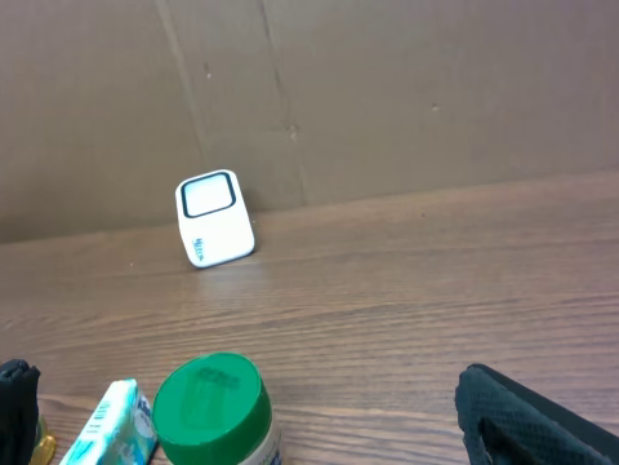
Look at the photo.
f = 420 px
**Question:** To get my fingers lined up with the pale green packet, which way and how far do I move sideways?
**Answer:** 9.4 centimetres to the left

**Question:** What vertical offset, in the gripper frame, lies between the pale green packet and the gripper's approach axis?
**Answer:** 16.8 centimetres down

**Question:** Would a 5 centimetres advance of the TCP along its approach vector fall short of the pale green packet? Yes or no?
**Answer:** yes

